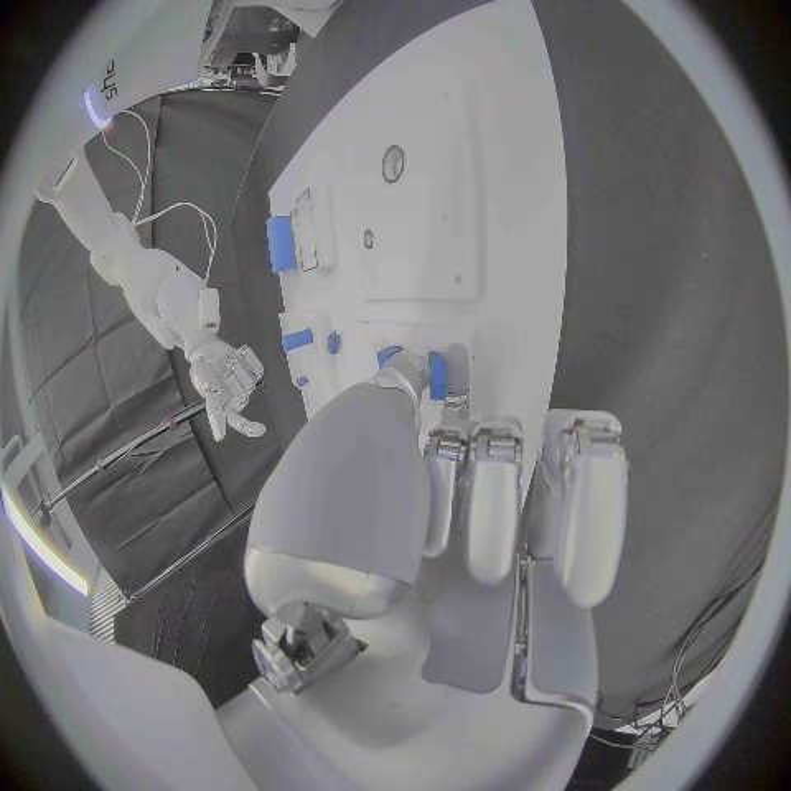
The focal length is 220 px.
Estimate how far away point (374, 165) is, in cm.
13.5
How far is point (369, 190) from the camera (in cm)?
14.6
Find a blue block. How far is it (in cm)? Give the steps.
Location: (279, 229)
Edge pixels: (277, 216), (284, 270)
Apparent size = √((284 − 277)² + (270 − 216)²) = 54 px
Actual size ≈ 6.0 cm
Distance = focal length × actual size ÷ apparent size = 220 × 6.0 ÷ 54 = 24.4 cm
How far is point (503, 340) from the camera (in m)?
0.124
